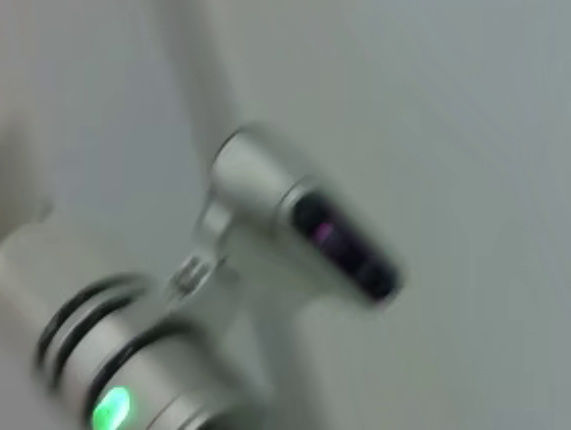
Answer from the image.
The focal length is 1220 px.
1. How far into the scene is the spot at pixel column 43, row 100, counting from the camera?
135 cm
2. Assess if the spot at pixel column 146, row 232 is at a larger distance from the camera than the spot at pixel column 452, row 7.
Yes
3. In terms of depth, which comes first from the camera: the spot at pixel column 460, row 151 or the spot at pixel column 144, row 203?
The spot at pixel column 460, row 151
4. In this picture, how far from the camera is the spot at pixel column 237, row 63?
132 cm
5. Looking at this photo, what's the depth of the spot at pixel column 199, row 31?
133 cm
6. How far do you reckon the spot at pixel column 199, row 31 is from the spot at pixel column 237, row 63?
5 cm
